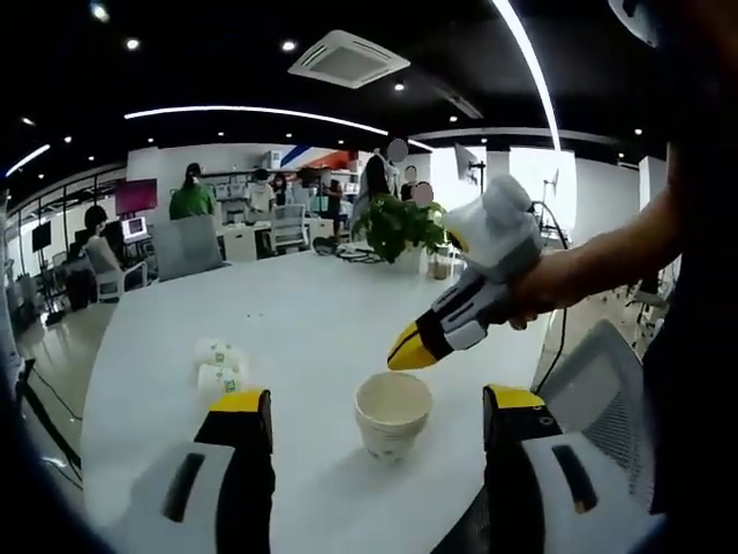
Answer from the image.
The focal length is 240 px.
### Estimate depth: the upright paper cup at (392, 414). Use inches.
8.5 inches.

### Tell me the distance from the viewpoint to the point at (549, 119). Use inches.
93.8 inches.

### What's the z-distance of the potted plant at (398, 227) from the camera in inches?
31.9 inches.

### Depth comparison between the point at (321, 206) and the white worktop at (311, 323): which is farther?
The point at (321, 206).

### In terms of depth, which comes first from the camera: the point at (454, 392) or the point at (416, 433)?
The point at (416, 433).

### Compared to the point at (488, 227), how much farther from the lens is the point at (206, 246) in inches?
43.6 inches.

### In this photo, does the point at (475, 458) lie less than 17 inches from the point the shot was taken from? Write 1 for yes and 0 for no.
1

